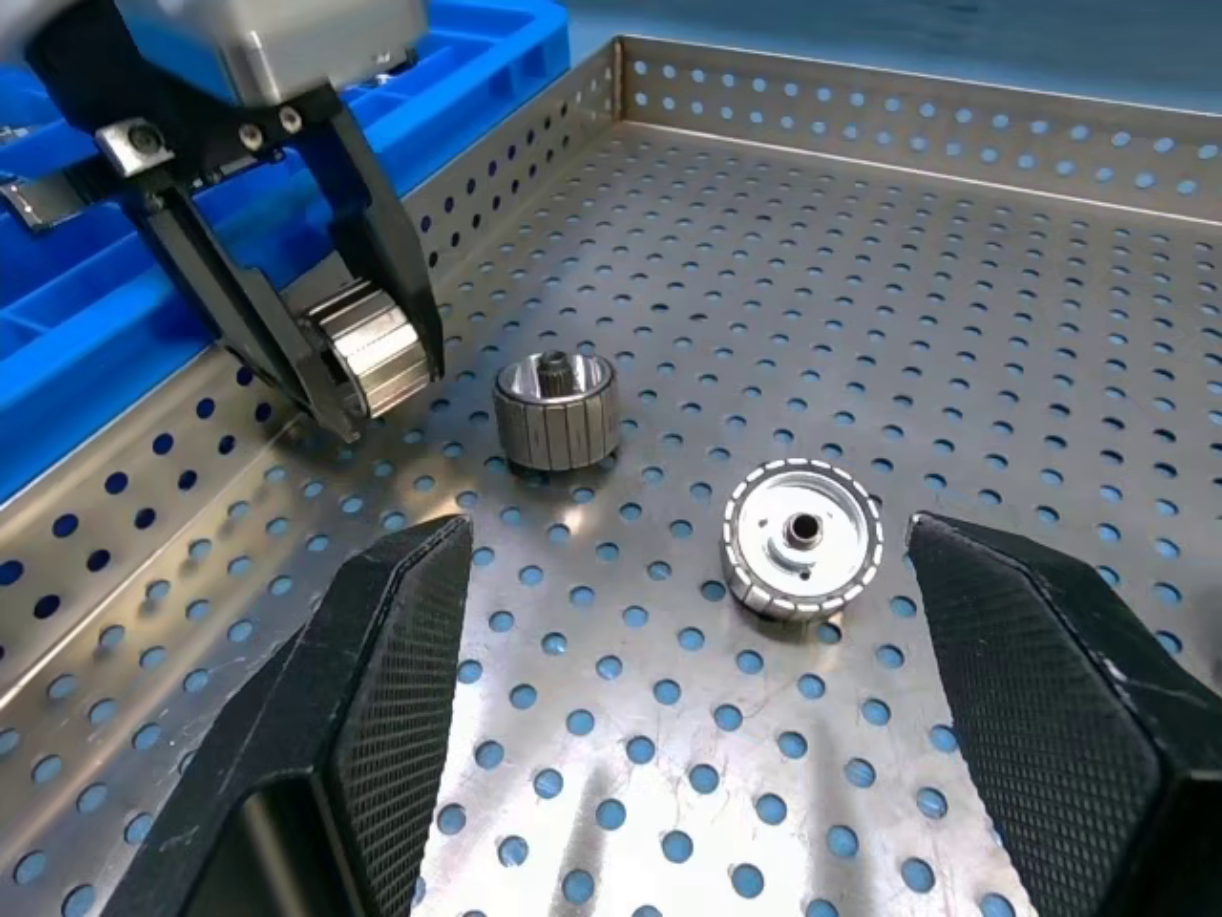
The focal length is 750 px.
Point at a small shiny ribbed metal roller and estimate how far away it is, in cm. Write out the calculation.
Pixel: (558, 400)
Opposite edges: (495, 410), (617, 410)
Size in pixels = 617 - 495 = 122 px
Real size: about 3.5 cm
Distance = focal length * real size / size in pixels = 750 * 3.5 / 122 = 21.5 cm
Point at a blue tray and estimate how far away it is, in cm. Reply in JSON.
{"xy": [96, 325], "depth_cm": 18.5}
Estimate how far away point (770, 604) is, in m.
0.182
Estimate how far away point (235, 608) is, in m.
0.201
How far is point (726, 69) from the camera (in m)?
0.360
